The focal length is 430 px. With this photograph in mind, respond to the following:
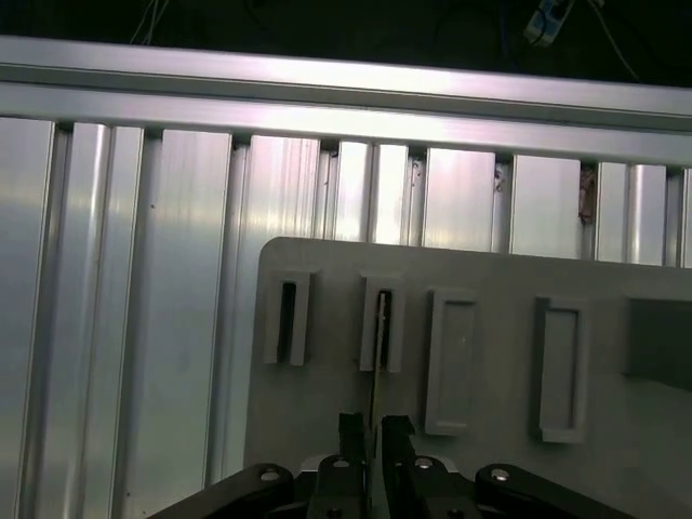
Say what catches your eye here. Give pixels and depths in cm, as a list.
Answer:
- grey holder (486, 270): 18.4 cm

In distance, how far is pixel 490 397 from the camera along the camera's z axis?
0.182m

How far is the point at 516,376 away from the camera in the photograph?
18.2 centimetres

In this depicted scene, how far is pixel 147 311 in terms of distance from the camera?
190 millimetres

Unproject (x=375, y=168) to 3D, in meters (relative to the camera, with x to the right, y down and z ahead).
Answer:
(0.014, -0.044, 0.195)

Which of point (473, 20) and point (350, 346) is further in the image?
point (473, 20)

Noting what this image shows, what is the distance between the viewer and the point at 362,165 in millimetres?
194

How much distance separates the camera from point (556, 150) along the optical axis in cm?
19.6

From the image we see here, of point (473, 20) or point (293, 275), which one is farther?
point (473, 20)

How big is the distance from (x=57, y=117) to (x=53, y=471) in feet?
0.516

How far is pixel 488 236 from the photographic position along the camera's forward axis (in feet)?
0.633

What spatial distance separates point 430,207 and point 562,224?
0.200 feet

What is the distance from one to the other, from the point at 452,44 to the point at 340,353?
3.536ft

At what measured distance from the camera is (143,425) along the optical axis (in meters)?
0.187

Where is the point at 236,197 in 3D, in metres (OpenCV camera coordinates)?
(-0.049, -0.031, 0.195)

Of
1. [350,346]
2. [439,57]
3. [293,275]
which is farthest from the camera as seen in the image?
[439,57]

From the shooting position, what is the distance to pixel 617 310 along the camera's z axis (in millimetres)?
185

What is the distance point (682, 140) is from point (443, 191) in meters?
0.115
